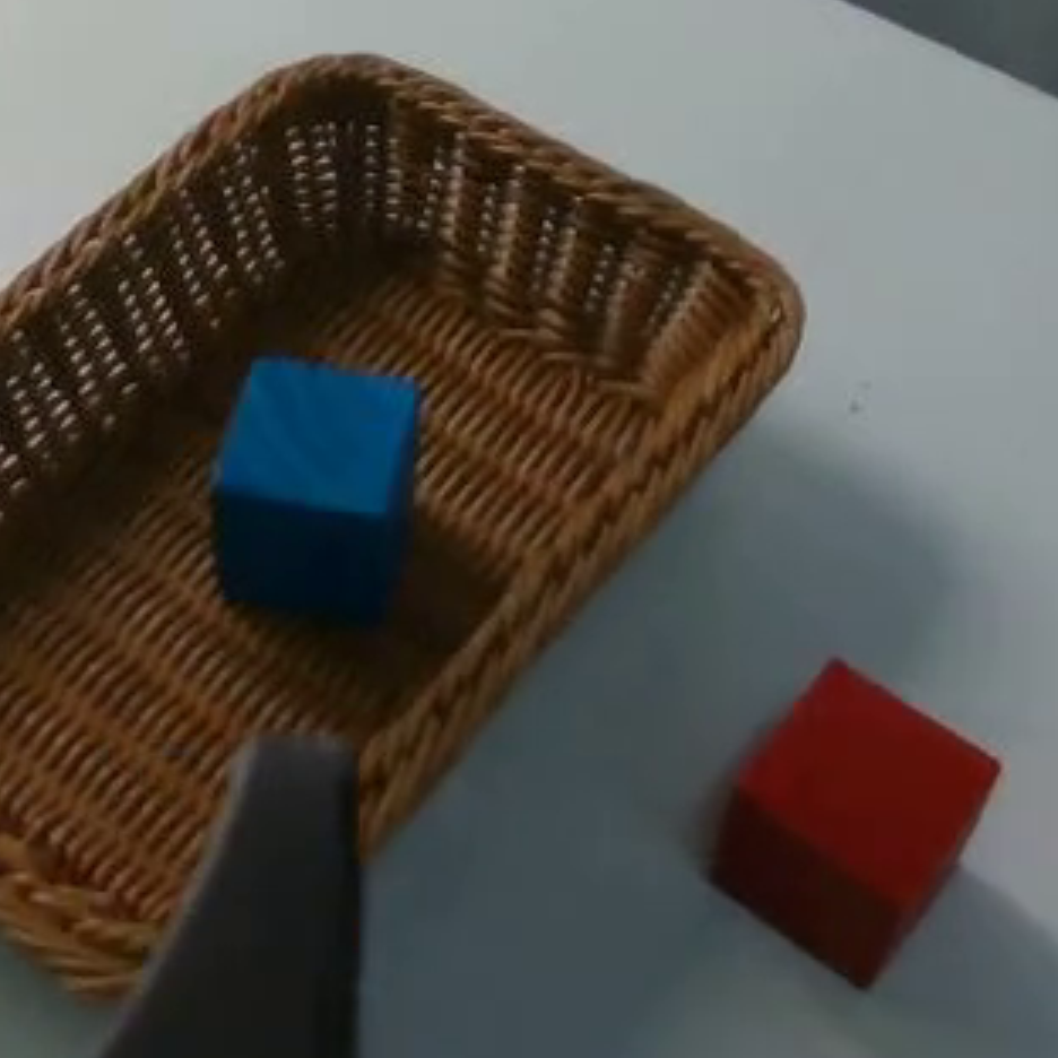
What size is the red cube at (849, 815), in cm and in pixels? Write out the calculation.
Actual size ≈ 6.5 cm
Endpoints: (778, 923), (919, 712)
Size in pixels = √((919 − 778)² + (923 − 712)²) = 254 px
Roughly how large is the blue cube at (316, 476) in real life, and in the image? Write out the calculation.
Actual size ≈ 7.0 cm
Endpoints: (294, 612), (334, 371)
Size in pixels = √((334 − 294)² + (612 − 371)²) = 244 px
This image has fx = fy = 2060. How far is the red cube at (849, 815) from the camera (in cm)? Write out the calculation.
Depth = focal length × actual size ÷ size in pixels = 2060 × 6.5 ÷ 254 = 52.7 cm
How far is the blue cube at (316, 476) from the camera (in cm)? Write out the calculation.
Depth = focal length × actual size ÷ size in pixels = 2060 × 7.0 ÷ 244 = 59.1 cm
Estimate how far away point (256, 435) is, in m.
0.57
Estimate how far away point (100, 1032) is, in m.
0.53
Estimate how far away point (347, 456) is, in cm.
56.9
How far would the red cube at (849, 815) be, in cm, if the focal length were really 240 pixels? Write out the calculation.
Depth = focal length × actual size ÷ size in pixels = 240 × 6.5 ÷ 254 = 6.1 cm
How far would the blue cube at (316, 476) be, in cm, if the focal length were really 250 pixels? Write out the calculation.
Depth = focal length × actual size ÷ size in pixels = 250 × 7.0 ÷ 244 = 7.2 cm
